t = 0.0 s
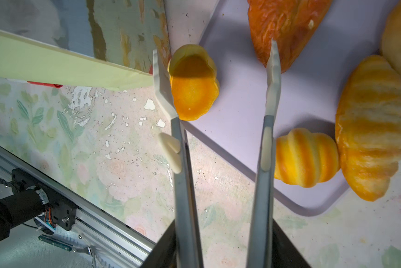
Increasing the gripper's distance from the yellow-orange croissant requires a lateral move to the left.
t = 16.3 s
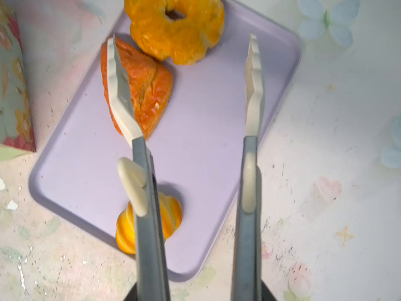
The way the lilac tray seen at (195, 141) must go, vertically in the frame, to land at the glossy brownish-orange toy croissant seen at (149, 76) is up.
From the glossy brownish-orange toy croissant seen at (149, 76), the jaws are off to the right as seen in the photo.
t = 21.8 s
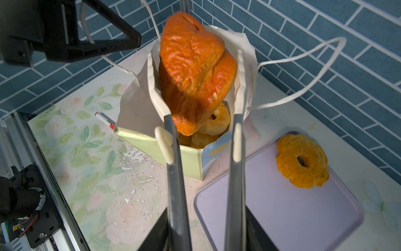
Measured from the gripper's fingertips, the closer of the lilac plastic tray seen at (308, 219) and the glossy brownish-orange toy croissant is the glossy brownish-orange toy croissant.
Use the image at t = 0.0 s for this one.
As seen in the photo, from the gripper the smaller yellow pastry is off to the right.
